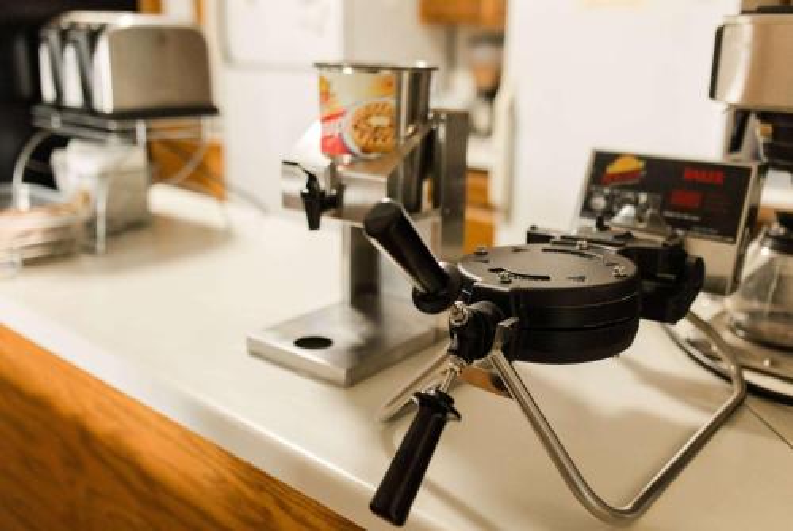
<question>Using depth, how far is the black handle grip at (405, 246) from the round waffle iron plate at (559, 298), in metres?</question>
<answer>0.17</answer>
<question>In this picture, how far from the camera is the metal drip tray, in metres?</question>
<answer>1.56</answer>
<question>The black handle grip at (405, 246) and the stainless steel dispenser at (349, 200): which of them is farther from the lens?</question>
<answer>stainless steel dispenser</answer>
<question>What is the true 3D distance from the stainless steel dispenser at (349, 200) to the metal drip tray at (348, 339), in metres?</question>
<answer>0.19</answer>
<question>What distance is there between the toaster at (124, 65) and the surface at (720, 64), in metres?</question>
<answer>1.08</answer>
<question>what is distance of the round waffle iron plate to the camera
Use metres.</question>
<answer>1.20</answer>
